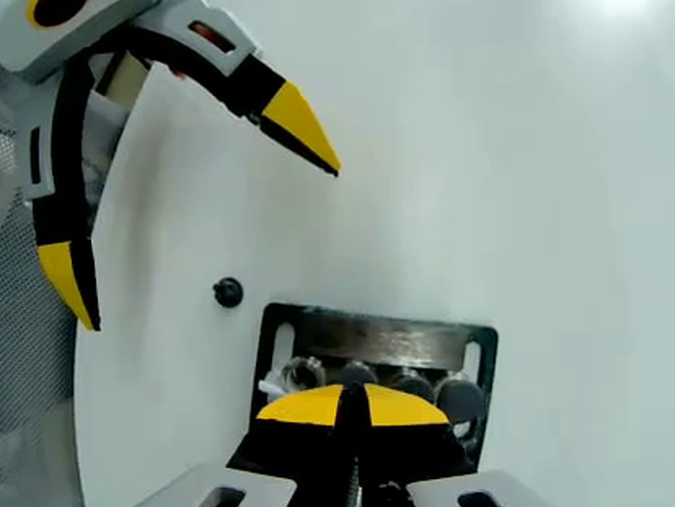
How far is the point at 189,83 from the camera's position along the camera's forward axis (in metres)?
0.25

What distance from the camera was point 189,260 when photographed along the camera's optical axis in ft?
0.72

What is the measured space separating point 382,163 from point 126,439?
27.6cm

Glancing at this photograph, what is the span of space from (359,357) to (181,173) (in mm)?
182

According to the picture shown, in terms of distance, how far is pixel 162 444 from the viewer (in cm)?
19.5

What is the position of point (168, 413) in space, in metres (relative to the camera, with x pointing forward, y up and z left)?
(0.199, -0.112, 0.115)

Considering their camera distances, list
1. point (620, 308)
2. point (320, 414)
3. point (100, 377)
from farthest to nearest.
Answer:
1. point (100, 377)
2. point (620, 308)
3. point (320, 414)

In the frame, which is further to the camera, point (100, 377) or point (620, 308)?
point (100, 377)

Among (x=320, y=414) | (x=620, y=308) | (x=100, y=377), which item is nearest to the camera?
(x=320, y=414)

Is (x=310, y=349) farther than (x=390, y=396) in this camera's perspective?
Yes

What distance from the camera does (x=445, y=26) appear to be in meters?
0.24

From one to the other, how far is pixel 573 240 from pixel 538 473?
163mm

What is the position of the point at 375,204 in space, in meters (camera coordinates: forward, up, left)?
(0.215, 0.031, -0.024)

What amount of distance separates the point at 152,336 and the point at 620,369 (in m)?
0.33

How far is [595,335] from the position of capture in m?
0.18

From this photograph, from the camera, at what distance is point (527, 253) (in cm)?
20.0

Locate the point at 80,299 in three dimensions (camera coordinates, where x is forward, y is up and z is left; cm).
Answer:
(13.3, -2.5, 12.4)

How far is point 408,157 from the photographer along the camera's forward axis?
8.65 inches

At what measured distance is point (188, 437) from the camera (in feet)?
0.64

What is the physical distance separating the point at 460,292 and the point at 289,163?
0.455ft

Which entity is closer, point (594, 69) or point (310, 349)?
point (310, 349)

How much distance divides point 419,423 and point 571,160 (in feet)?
0.75

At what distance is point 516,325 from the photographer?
7.56 inches
